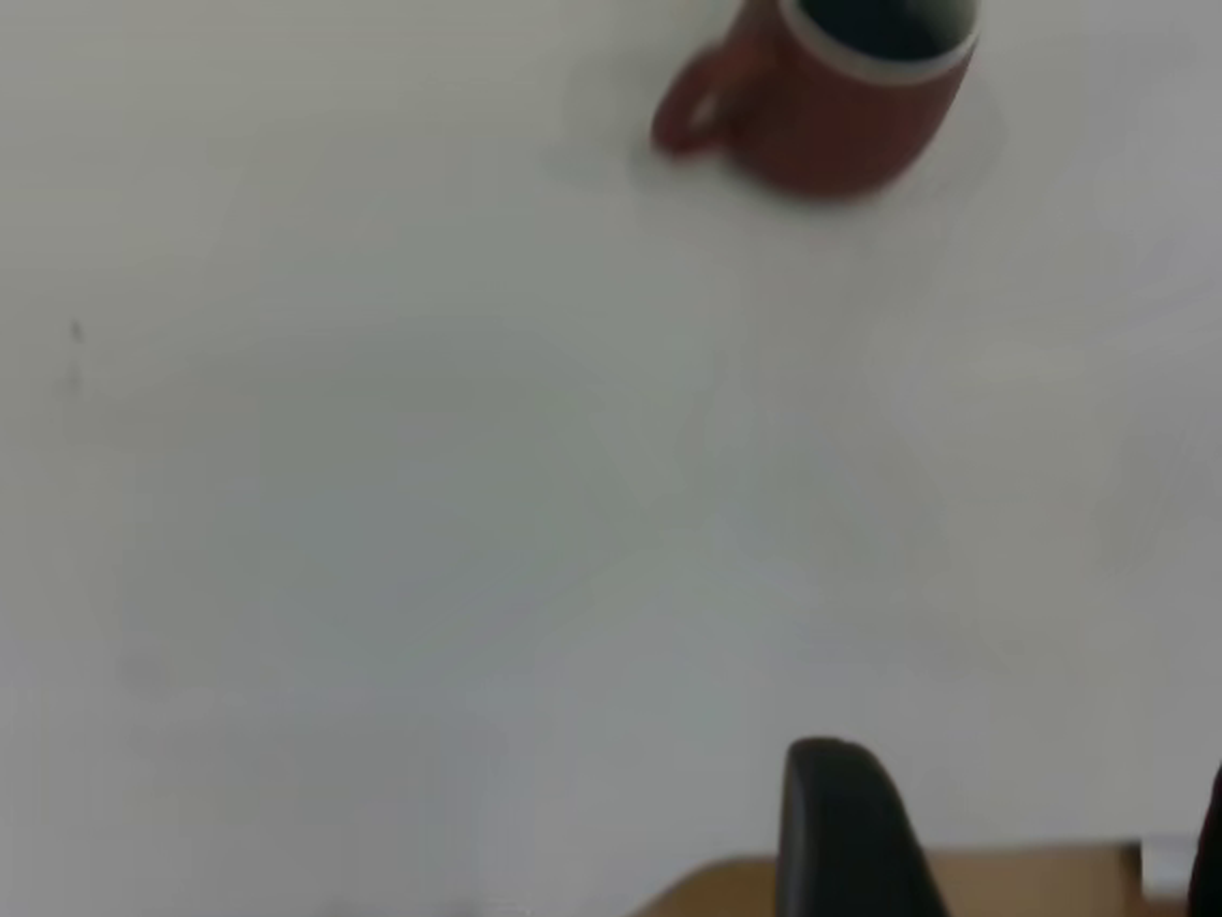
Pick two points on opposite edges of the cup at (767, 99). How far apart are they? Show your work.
Actual size ≈ 10.7 cm
Endpoints: (662, 99), (954, 99)
Size in the image = 954 - 662 = 292 px
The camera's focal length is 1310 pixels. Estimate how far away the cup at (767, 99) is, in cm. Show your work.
Depth = focal length × actual size / size in the image = 1310 × 10.7 / 292 = 48.0 cm
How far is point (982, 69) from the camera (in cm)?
57.1
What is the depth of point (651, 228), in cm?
53.3
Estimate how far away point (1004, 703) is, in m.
0.489
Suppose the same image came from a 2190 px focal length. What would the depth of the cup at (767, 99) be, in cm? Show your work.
Depth = focal length × actual size / size in the image = 2190 × 10.7 / 292 = 80.2 cm
